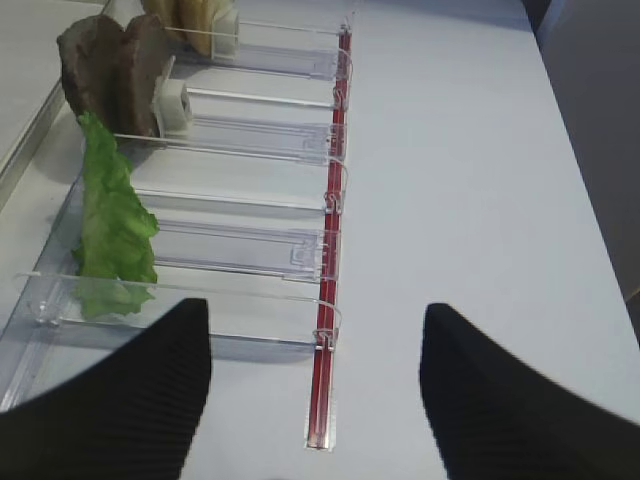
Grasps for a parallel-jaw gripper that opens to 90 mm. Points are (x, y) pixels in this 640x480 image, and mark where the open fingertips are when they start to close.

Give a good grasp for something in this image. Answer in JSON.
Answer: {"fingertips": [[48, 192], [180, 201]]}

